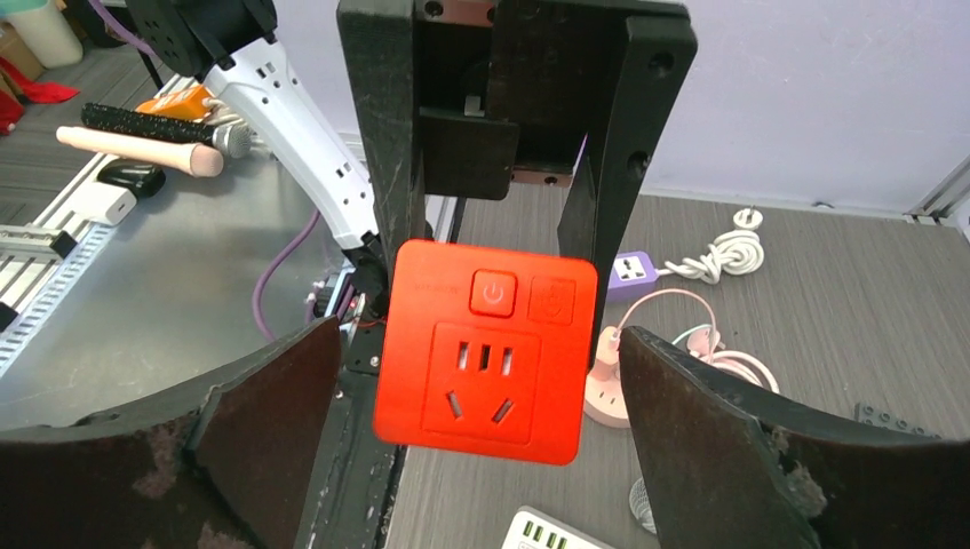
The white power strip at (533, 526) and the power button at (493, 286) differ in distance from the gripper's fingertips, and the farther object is the white power strip.
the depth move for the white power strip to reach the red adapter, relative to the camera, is closer
